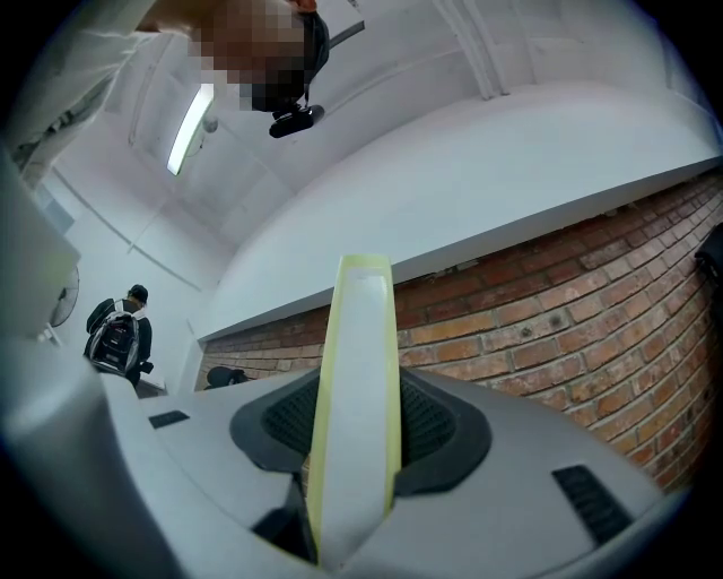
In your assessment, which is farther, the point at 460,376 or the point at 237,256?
the point at 237,256

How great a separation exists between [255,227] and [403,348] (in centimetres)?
268.6

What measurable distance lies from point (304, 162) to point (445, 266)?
1894 millimetres

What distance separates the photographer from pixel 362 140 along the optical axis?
1.40m

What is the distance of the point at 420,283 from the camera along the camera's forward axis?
541 mm

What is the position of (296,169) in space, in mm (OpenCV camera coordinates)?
(-741, -1300, 1617)

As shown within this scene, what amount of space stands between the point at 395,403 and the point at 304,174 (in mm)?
2169

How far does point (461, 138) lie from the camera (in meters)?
0.63

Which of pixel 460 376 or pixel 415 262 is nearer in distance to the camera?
pixel 460 376

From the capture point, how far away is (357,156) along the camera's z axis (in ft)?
4.34

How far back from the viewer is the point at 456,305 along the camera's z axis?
1.449ft

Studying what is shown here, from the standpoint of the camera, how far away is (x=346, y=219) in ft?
2.49

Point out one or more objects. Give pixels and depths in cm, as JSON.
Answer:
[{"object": "folder", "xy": [356, 395], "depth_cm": 9.3}]

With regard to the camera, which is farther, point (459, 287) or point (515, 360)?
point (459, 287)

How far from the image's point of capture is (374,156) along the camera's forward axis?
107.9cm

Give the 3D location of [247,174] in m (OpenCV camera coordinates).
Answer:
(-1.390, -1.343, 1.621)

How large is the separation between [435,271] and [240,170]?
242.5cm

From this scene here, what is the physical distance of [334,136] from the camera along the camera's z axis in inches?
53.72
